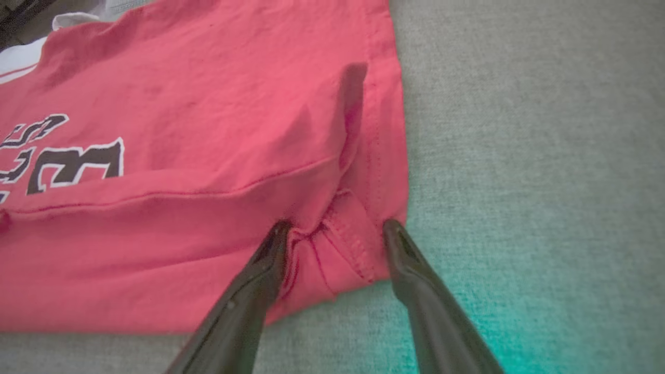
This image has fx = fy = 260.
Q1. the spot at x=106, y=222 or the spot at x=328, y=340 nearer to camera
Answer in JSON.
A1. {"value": "spot at x=328, y=340"}

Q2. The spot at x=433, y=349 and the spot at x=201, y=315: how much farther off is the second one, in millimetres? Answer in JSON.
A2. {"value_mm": 33}

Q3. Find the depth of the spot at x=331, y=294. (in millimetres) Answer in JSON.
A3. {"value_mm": 93}

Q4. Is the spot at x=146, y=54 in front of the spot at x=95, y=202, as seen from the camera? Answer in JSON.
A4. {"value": false}

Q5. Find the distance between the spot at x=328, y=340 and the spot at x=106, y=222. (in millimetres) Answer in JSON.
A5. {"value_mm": 108}

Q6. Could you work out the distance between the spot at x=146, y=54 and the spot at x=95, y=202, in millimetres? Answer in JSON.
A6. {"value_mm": 126}

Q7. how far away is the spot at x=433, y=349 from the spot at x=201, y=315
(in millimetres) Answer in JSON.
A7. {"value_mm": 82}

